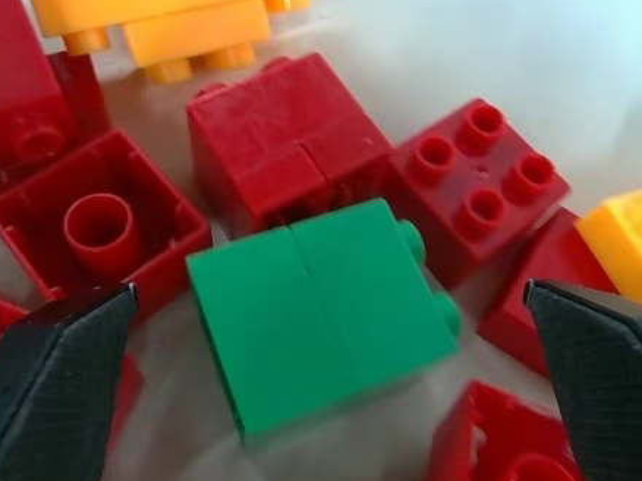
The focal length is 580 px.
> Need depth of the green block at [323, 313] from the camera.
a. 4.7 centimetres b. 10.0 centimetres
b. 10.0 centimetres
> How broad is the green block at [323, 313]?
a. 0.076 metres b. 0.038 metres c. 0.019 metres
b. 0.038 metres
